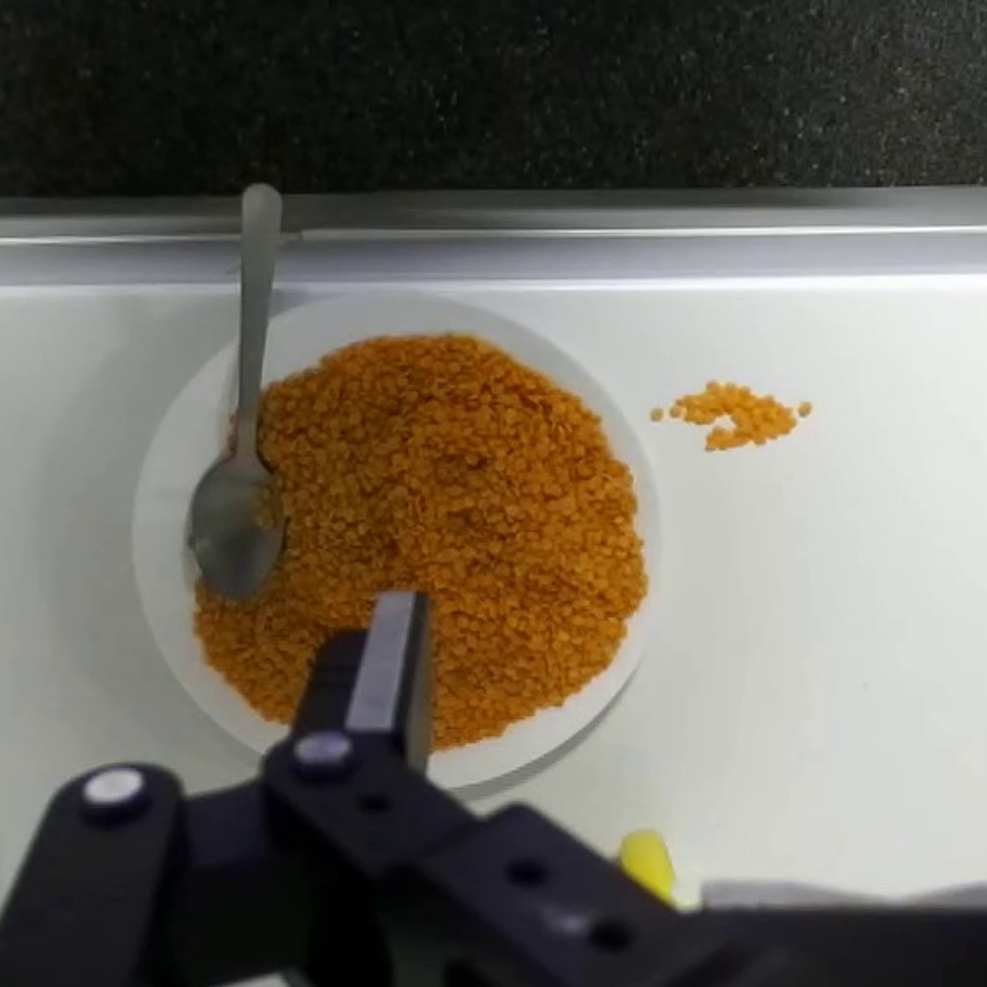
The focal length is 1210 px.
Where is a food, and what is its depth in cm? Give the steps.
Location: (450, 475)
Opposite edges: (280, 497), (630, 616)
Span in the image = sqrt((630 - 280)**2 + (616 - 497)**2) = 370 px
Real span ~ 12.9 cm
Distance from the camera = focal length * real span / span in the image = 1210 * 12.9 / 370 = 42.2 cm
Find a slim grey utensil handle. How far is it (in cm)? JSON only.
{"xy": [265, 204], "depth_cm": 36.4}
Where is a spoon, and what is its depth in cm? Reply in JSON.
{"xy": [235, 517], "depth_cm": 42.0}
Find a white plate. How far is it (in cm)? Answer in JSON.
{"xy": [332, 322], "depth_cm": 41.0}
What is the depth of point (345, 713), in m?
0.125
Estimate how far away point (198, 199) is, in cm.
123.3
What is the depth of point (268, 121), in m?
1.220
